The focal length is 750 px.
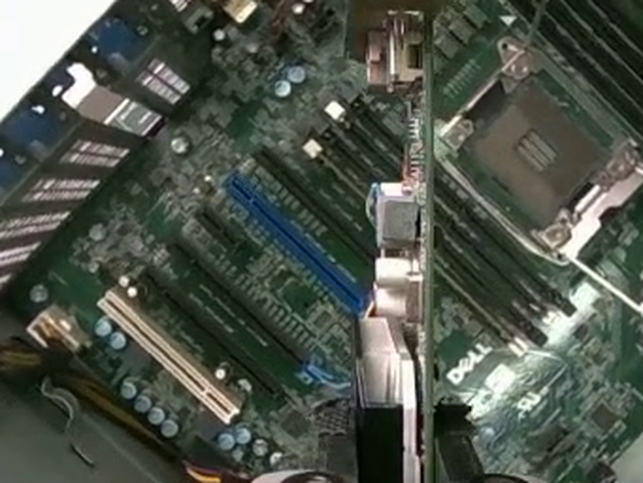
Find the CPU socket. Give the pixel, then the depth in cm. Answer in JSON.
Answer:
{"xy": [549, 157], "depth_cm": 37.1}

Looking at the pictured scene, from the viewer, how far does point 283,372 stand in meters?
0.376

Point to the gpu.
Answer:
(396, 314)

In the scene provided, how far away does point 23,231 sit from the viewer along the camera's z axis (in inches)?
12.37

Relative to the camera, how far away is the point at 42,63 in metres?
0.216

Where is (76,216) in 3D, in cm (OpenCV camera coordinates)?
(-12.1, -1.3, 37.0)

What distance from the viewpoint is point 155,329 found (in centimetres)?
36.3

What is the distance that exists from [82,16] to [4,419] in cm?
16.7

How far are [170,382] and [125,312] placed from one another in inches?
1.72

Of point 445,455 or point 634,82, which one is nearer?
point 445,455

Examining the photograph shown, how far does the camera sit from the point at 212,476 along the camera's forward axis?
343 mm

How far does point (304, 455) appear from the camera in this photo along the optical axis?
37.9cm

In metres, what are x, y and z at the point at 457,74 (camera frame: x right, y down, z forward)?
(0.068, -0.084, 0.367)

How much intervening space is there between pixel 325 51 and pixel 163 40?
121 millimetres

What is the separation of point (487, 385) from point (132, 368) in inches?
7.01

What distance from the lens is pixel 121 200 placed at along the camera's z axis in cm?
37.0

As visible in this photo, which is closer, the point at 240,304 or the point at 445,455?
the point at 445,455

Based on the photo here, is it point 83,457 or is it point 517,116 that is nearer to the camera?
point 83,457

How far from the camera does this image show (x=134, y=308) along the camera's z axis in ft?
1.191
